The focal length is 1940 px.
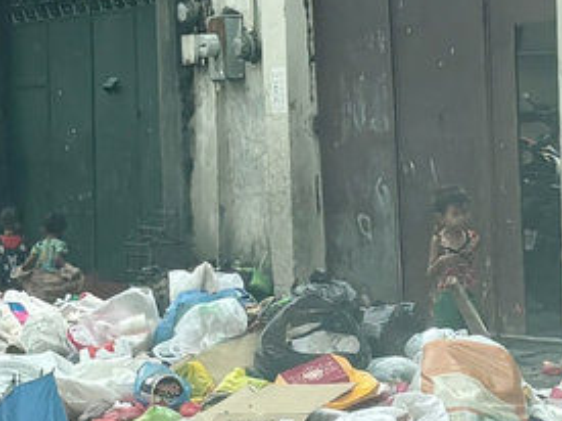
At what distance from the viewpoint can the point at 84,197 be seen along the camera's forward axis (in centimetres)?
1670

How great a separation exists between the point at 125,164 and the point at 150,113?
612 mm

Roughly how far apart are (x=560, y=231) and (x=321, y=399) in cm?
561

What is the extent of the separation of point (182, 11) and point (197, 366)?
5774 mm

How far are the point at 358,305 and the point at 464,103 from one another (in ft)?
10.4

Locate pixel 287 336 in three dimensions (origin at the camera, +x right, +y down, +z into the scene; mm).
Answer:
(28, 606, 9410)

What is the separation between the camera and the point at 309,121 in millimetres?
14196

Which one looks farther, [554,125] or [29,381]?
[554,125]

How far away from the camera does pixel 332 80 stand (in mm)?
14046

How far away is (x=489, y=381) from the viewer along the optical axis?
787 centimetres

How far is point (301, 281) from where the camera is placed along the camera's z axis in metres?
14.2

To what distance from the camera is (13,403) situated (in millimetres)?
7149

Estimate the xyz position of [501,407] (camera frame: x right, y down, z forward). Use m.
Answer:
(0.84, 0.75, 7.49)

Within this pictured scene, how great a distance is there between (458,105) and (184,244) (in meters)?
3.16

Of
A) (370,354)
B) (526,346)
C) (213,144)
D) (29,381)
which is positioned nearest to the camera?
(29,381)

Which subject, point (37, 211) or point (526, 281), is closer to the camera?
point (526, 281)

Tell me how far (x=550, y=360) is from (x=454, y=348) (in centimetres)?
375

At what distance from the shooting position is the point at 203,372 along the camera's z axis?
9369mm

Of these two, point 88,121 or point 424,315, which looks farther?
point 88,121

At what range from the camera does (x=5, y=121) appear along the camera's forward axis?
1761 cm

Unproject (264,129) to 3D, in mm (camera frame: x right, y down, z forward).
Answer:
(-121, -596, 14370)

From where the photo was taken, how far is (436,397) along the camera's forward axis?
7.48 m

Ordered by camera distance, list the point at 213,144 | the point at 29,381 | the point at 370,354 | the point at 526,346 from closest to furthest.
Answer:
1. the point at 29,381
2. the point at 370,354
3. the point at 526,346
4. the point at 213,144
